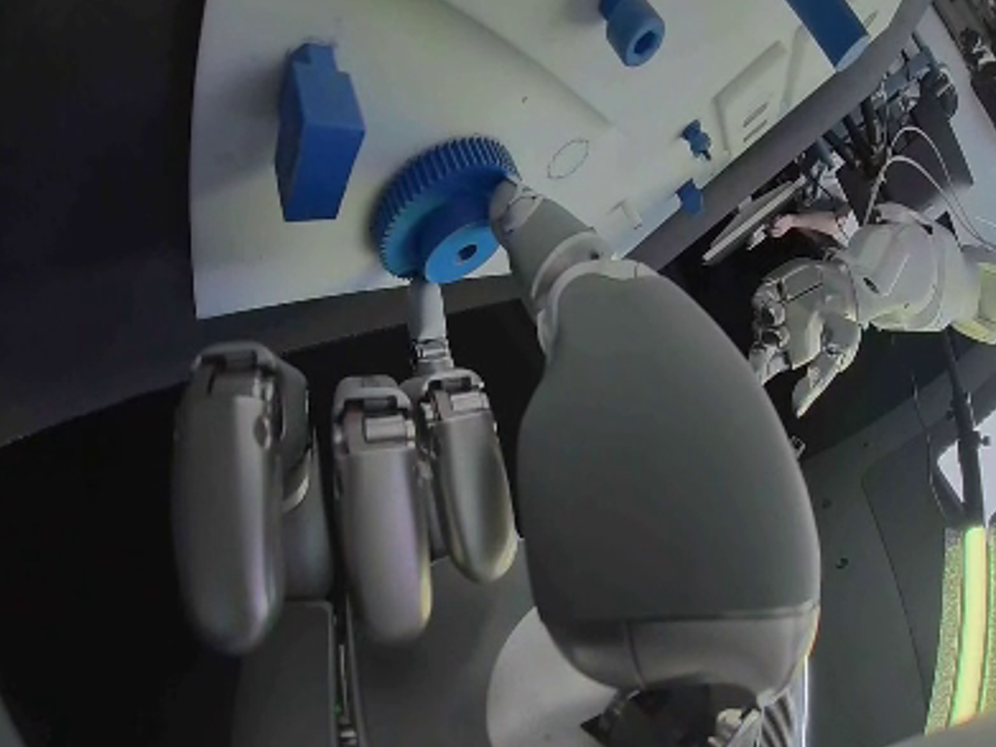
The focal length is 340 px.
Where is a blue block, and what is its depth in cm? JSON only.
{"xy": [317, 126], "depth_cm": 4.8}
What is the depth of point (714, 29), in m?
0.100
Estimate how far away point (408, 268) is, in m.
0.133
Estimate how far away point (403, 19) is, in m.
0.062
